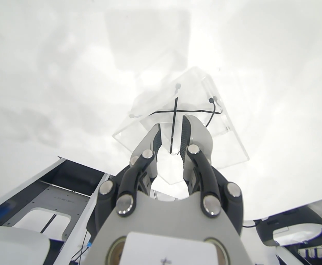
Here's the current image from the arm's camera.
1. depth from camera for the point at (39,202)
489 millimetres.
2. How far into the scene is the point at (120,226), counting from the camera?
60 millimetres.
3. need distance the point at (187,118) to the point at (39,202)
666 millimetres.
